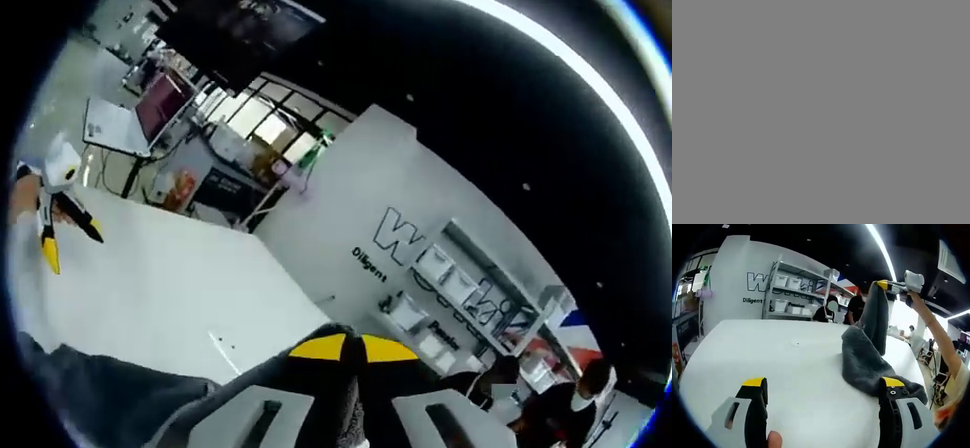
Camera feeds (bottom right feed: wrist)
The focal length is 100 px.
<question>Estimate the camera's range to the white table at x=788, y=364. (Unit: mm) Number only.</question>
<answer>266</answer>
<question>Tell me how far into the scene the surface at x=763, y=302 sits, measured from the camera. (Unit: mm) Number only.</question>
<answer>2033</answer>
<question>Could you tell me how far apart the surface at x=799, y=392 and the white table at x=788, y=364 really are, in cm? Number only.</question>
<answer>10.9</answer>
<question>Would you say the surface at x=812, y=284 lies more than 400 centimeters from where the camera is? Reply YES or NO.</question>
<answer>NO</answer>
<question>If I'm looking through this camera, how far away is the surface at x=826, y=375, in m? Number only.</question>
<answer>0.255</answer>
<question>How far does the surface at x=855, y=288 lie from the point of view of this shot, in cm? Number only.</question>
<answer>440.0</answer>
